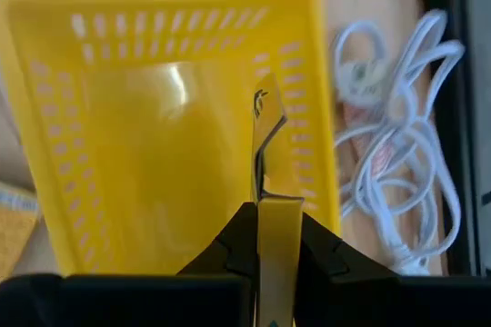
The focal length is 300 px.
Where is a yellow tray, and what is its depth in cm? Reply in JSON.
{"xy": [133, 73], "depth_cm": 14.2}
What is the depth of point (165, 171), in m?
0.156
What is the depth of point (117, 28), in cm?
10.9
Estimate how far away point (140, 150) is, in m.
0.149
